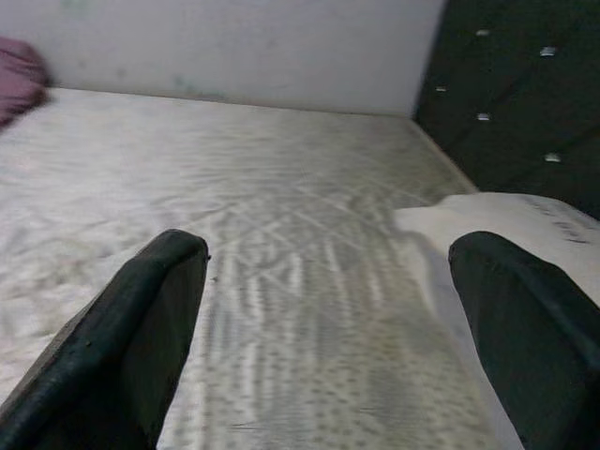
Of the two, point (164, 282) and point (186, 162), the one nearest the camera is point (164, 282).
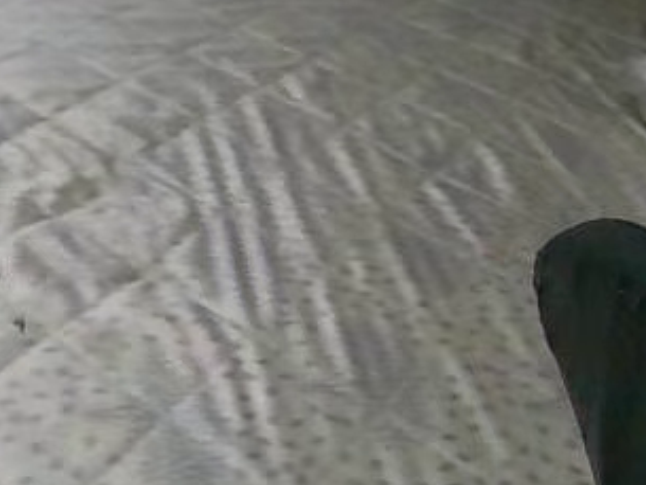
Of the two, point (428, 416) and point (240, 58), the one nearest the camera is point (428, 416).
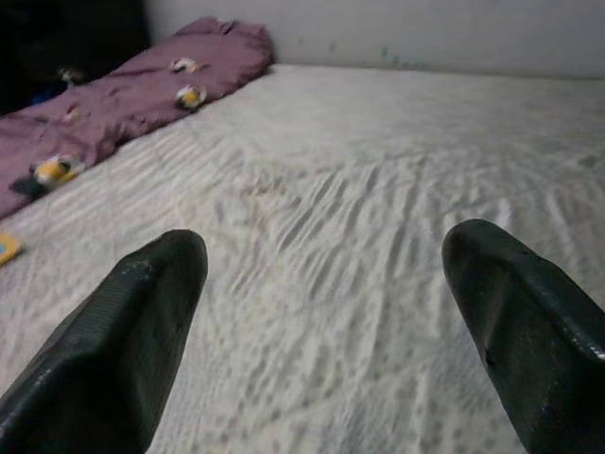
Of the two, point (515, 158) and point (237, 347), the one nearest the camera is point (237, 347).
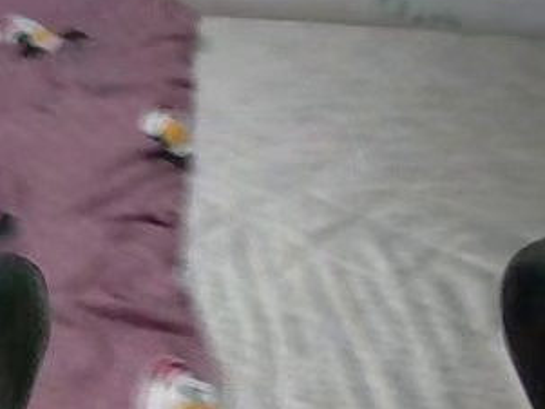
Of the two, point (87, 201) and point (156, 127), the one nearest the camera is point (87, 201).
